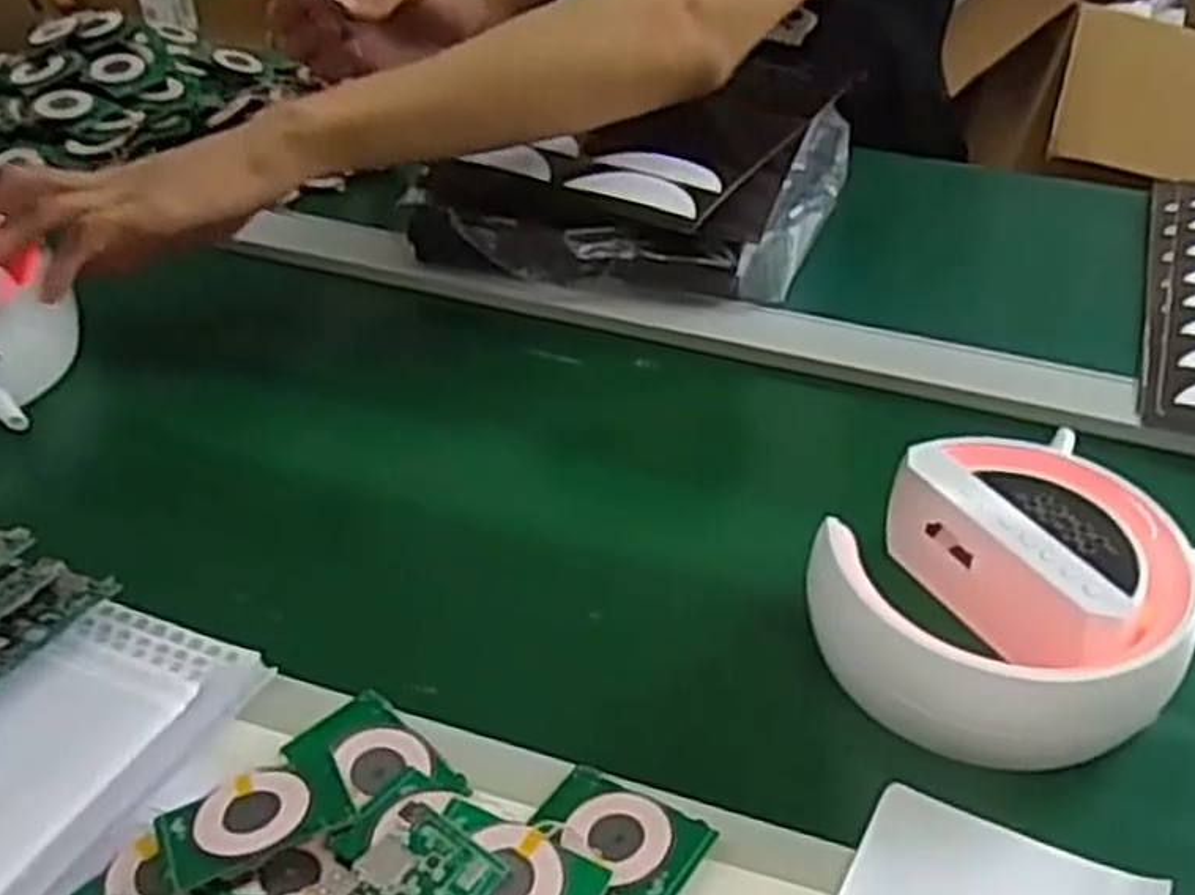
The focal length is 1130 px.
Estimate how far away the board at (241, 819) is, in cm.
39.1
